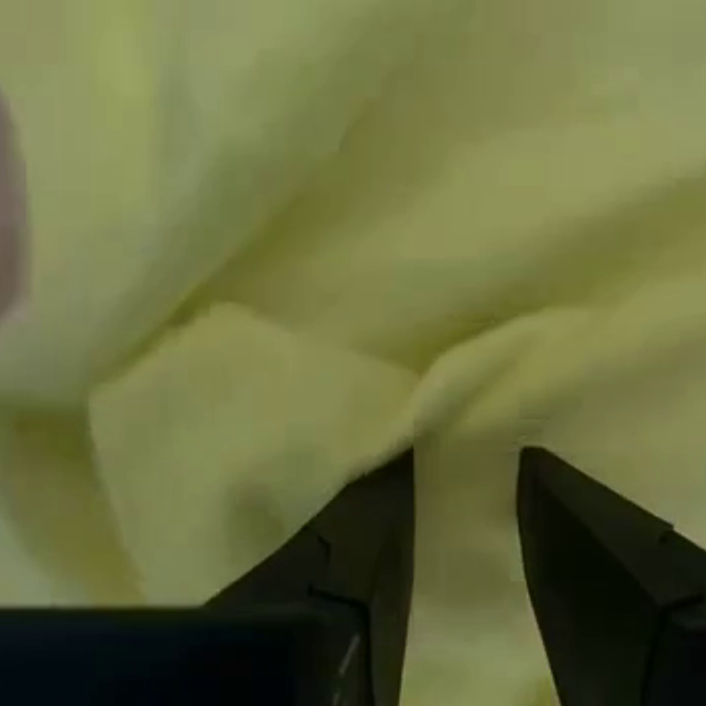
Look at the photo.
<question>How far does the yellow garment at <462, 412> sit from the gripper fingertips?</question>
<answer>0.9 in</answer>
